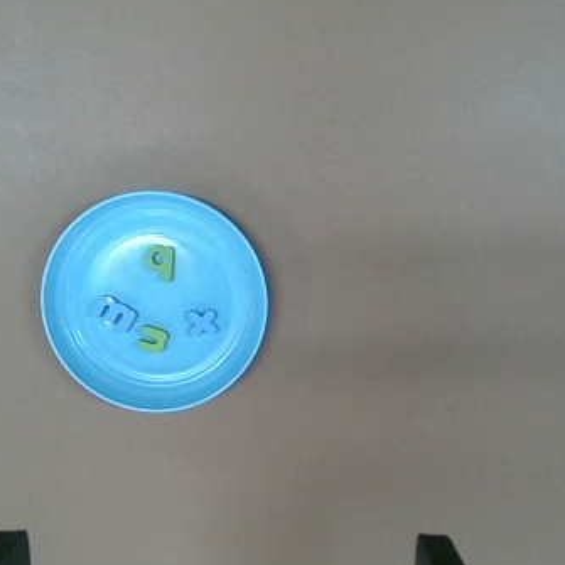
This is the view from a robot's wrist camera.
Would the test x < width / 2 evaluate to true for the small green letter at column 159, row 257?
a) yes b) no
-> a
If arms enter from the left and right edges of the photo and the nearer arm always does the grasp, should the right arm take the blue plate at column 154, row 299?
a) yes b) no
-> b
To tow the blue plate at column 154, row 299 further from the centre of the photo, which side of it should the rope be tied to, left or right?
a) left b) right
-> a
